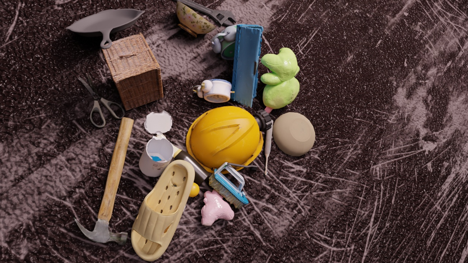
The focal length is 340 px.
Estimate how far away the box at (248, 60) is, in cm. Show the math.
Edges: (250, 25), (242, 104)
Real size parallel to the image plane: about 24.2 cm
Apparent size = sqrt((250 - 242)^2 + (104 - 25)^2) = 79 px
Depth = focal length * real size / apparent size = 340 * 24.2 / 79 = 104.2 cm
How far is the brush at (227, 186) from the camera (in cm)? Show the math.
Edges: (214, 171), (248, 201)
Real size parallel to the image plane: about 12.9 cm
Apparent size = sqrt((248 - 214)^2 + (201 - 171)^2) = 45 px
Depth = focal length * real size / apparent size = 340 * 12.9 / 45 = 97.5 cm
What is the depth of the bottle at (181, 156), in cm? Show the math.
Edges: (156, 134), (205, 180)
Real size parallel to the image plane: about 18.8 cm
Apparent size = sqrt((205 - 156)^2 + (180 - 134)^2) = 67 px
Depth = focal length * real size / apparent size = 340 * 18.8 / 67 = 95.4 cm
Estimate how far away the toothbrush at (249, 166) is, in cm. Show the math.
Edges: (227, 164), (258, 167)
Real size parallel to the image plane: about 8.9 cm
Apparent size = sqrt((258 - 227)^2 + (167 - 164)^2) = 31 px
Depth = focal length * real size / apparent size = 340 * 8.9 / 31 = 97.6 cm
